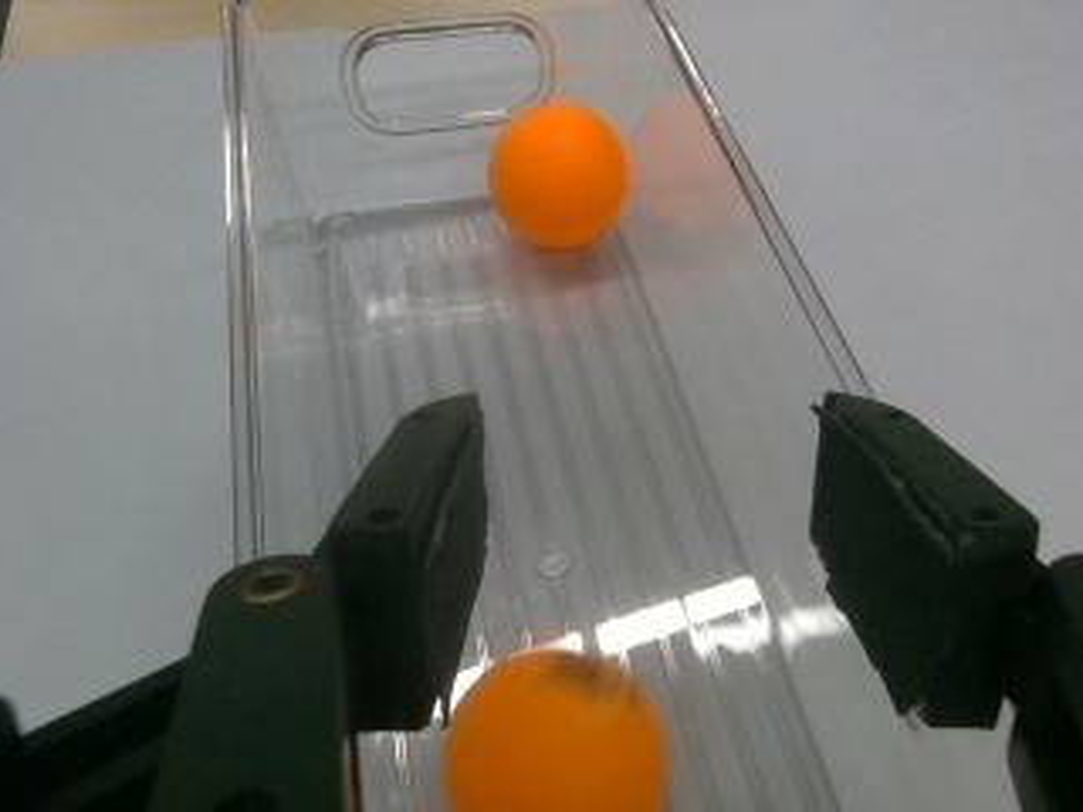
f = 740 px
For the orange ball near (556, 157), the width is 3.7 centimeters.
